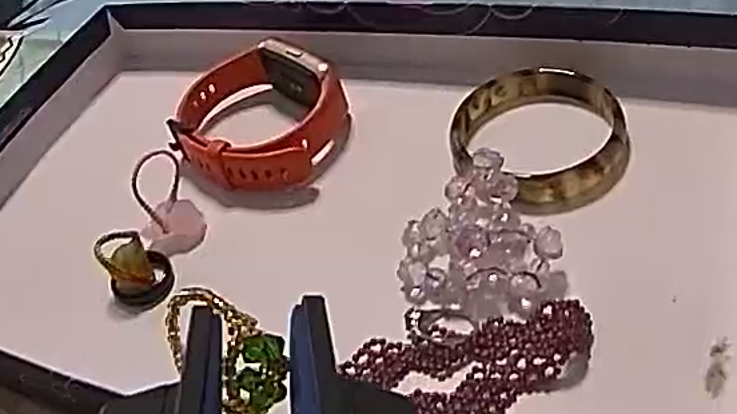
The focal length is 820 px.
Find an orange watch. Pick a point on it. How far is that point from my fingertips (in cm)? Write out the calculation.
Where the fingertips would meet: pixel (255, 355), depth ≈ 12.9 cm
Orange watch: pixel (278, 68), depth ≈ 32.7 cm
Forward = object depth - fingertip depth = 32.7 - 12.9 = 19.8 cm
Right of the fingertips ≈ 1.1 cm
Down from the fingertips ≈ -6.1 cm
Straight-line distance = √(forward² + right² + down²) = √(19.8² + 1.1² + (-6.1)²) = 20.7 cm
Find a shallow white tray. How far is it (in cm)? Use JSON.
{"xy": [670, 267], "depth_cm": 21.6}
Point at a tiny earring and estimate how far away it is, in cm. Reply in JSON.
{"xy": [174, 226], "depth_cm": 28.9}
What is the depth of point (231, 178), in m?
0.298
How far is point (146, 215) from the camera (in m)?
0.309
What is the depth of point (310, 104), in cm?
32.3
